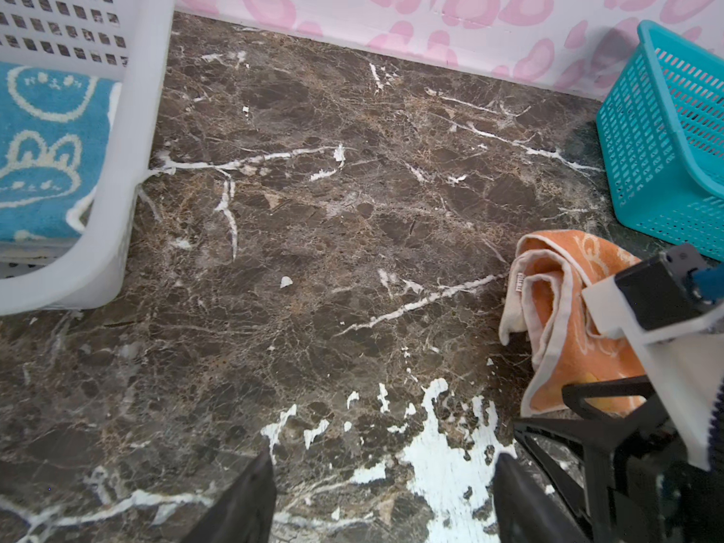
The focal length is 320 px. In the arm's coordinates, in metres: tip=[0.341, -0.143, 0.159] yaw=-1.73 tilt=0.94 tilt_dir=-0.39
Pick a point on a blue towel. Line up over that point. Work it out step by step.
Blue towel: pixel (21, 121)
Where the gripper would land: (315, 459)
Offset right in the image ≈ -0.201 m
Offset up in the image ≈ 0.181 m
Image right, in the arm's axes = (cos(yaw), sin(yaw)) = (cos(-1.73), sin(-1.73)) = (-0.159, -0.987)
Image up, in the arm's axes = (-sin(yaw), cos(yaw)) = (0.987, -0.159)
Move = offset right * image right + offset up * image up = -0.201 * (-0.159, -0.987) + 0.181 * (0.987, -0.159) = (0.211, 0.170) m
New position = tip + move = (0.341, -0.143) + (0.211, 0.170) = (0.552, 0.027) m
Distance to move = sqrt(0.211^2 + 0.170^2) = 0.271 m
Lined up before moving (within 0.02 m)? 0.271 >= 0.02, so no
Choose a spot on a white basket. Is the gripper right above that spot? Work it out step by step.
White basket: pixel (85, 37)
Where the gripper would land: (315, 459)
Offset right in the image ≈ -0.202 m
Offset up in the image ≈ 0.278 m
Image right, in the arm's axes = (cos(yaw), sin(yaw)) = (cos(-1.73), sin(-1.73)) = (-0.159, -0.987)
Image up, in the arm's axes = (-sin(yaw), cos(yaw)) = (0.987, -0.159)
Move = offset right * image right + offset up * image up = -0.202 * (-0.159, -0.987) + 0.278 * (0.987, -0.159) = (0.307, 0.155) m
New position = tip + move = (0.341, -0.143) + (0.307, 0.155) = (0.648, 0.012) m
Distance to move = sqrt(0.307^2 + 0.155^2) = 0.344 m
Lined up (within 0.02 m)? 0.344 >= 0.02, so no
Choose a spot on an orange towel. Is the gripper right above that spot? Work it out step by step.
Orange towel: pixel (564, 260)
Where the gripper would land: (315, 459)
Offset right in the image ≈ 0.179 m
Offset up in the image ≈ 0.132 m
Image right, in the arm's axes = (cos(yaw), sin(yaw)) = (cos(-1.73), sin(-1.73)) = (-0.159, -0.987)
Image up, in the arm's axes = (-sin(yaw), cos(yaw)) = (0.987, -0.159)
Move = offset right * image right + offset up * image up = 0.179 * (-0.159, -0.987) + 0.132 * (0.987, -0.159) = (0.102, -0.198) m
New position = tip + move = (0.341, -0.143) + (0.102, -0.198) = (0.443, -0.341) m
Distance to move = sqrt(0.102^2 + (-0.198)^2) = 0.223 m
Lined up (within 0.02 m)? 0.223 >= 0.02, so no
